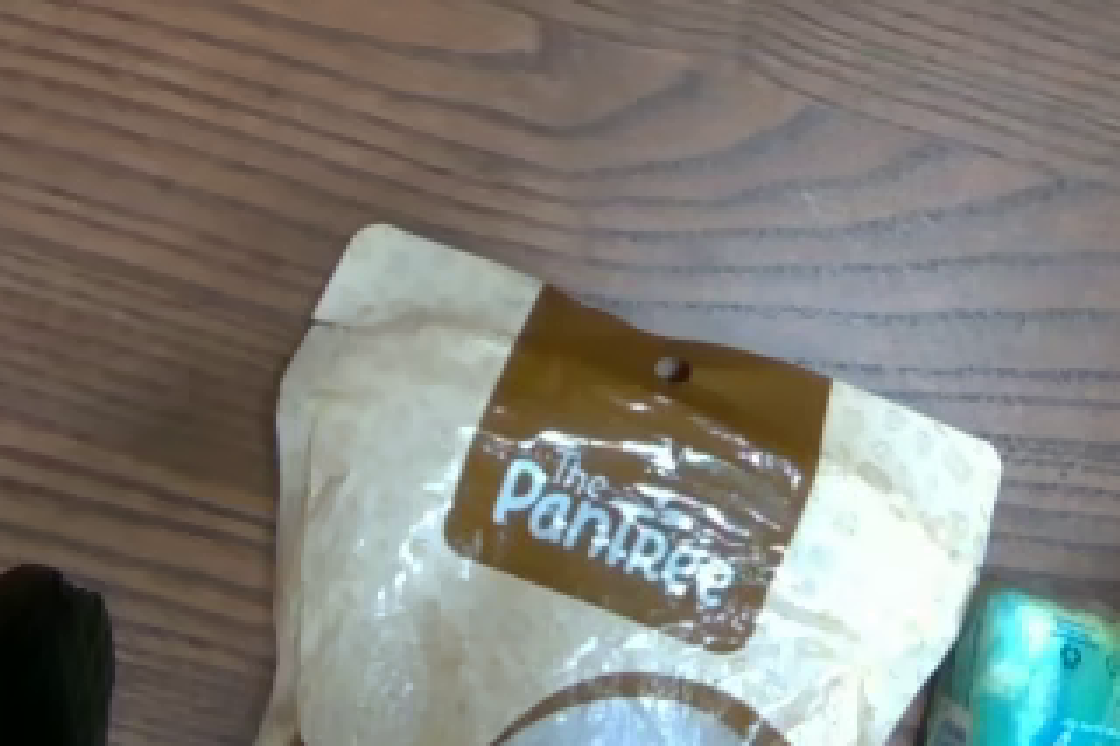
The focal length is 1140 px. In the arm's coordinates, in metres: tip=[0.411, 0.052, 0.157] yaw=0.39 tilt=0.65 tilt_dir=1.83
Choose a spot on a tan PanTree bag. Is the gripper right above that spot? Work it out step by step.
Tan PanTree bag: at (607, 621)
Going straight down, the gripper lands at: (565, 525)
Gap right in the picture ≈ 0.008 m
Gap up in the picture ≈ -0.020 m
Picture right, in the arm's axes = (cos(yaw), sin(yaw)) = (cos(0.39), sin(0.39)) = (0.925, 0.380)
Picture up, in the arm's axes = (-sin(yaw), cos(yaw)) = (-0.380, 0.925)
Move = gap right × picture right + gap up × picture up = 0.008 × (0.925, 0.380) + (-0.020) × (-0.380, 0.925) = (0.015, -0.015) m
Target = tip + move = (0.411, 0.052) + (0.015, -0.015) = (0.426, 0.037) m
Distance to move = √(0.015² + (-0.015)²) = 0.021 m
Lined up (within 0.02 m)? 0.021 ≥ 0.02, so no
